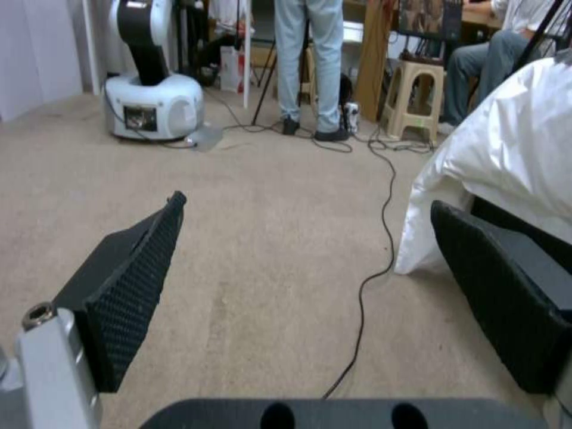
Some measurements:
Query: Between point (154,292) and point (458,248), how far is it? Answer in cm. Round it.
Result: It's about 9cm.
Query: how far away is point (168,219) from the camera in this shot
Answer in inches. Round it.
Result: About 4in.
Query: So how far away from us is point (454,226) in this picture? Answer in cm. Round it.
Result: Looks like 9cm.
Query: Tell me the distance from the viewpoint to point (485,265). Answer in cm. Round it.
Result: It's about 8cm away.
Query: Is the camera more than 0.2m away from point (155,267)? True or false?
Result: False.
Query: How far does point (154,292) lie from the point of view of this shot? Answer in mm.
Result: That's 87mm.
